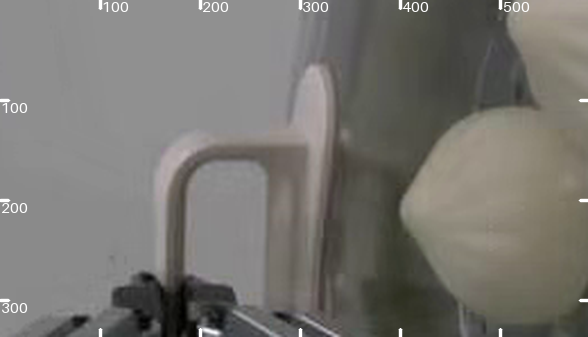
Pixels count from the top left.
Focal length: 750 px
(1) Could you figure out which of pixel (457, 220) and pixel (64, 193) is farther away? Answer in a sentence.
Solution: Of pixel (457, 220) and pixel (64, 193), the more distant from the viewpoint is pixel (64, 193).
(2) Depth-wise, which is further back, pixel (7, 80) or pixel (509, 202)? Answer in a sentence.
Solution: Of pixel (7, 80) and pixel (509, 202), the one sitting further away is pixel (7, 80).
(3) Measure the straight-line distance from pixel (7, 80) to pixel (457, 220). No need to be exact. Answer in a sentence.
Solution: Pixel (7, 80) and pixel (457, 220) are 14 in apart.
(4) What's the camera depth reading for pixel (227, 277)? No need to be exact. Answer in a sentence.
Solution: Pixel (227, 277) lies at roughly 23 in from the camera.
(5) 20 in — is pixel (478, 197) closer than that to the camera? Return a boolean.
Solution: True
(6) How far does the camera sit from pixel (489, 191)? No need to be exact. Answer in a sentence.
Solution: The depth of pixel (489, 191) is 12 in.
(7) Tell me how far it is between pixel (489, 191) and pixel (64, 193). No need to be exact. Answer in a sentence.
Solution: Pixel (64, 193) lies at a distance from pixel (489, 191) of about 14 in.
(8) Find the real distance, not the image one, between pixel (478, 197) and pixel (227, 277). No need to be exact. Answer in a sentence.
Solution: The straight-line distance between pixel (478, 197) and pixel (227, 277) is 13 in.
